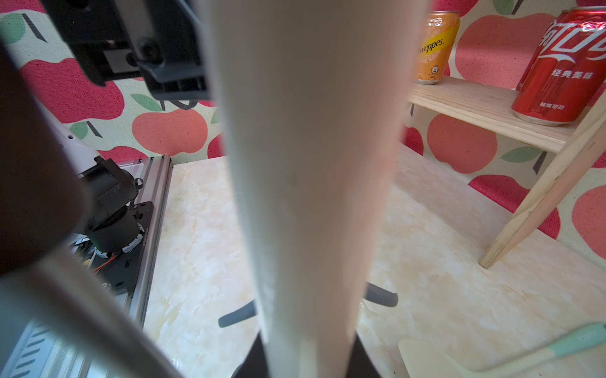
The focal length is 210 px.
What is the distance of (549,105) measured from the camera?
10.21 inches

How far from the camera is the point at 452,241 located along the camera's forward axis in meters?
0.404

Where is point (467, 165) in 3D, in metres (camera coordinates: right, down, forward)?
(0.434, -0.040, 0.564)

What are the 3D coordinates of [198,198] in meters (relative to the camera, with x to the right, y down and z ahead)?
(-0.244, 0.036, 0.487)

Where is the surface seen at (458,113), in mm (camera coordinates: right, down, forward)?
(245, -101, 338)

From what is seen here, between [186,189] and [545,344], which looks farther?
[186,189]

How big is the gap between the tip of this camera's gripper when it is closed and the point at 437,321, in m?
0.303

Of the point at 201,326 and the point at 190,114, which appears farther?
the point at 190,114

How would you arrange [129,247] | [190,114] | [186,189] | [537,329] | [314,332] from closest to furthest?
1. [314,332]
2. [537,329]
3. [129,247]
4. [186,189]
5. [190,114]

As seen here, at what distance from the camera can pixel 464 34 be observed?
1.682ft

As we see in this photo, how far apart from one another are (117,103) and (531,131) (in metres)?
0.817

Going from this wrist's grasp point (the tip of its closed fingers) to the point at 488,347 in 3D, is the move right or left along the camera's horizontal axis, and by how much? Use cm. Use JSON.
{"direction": "right", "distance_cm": 23.6}

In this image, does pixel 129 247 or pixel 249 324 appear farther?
pixel 129 247

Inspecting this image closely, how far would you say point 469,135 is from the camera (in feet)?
1.781

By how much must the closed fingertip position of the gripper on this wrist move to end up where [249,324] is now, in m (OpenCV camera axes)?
(-0.075, 0.132, 0.195)

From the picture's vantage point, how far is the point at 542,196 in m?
0.268

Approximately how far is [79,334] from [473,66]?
2.336ft

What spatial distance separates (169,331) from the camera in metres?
0.282

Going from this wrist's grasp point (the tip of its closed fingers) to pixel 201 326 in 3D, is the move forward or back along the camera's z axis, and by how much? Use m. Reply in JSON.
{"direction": "forward", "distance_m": 0.192}

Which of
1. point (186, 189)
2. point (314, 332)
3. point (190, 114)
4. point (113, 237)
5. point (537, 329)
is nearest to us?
point (314, 332)

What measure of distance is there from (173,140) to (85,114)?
0.191 m

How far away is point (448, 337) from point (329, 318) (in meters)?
0.322

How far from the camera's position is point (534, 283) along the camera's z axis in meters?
0.340

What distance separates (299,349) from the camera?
0.210 ft

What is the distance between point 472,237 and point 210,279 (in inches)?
19.07

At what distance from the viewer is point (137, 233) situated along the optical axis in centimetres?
38.3

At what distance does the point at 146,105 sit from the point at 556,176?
0.800 meters
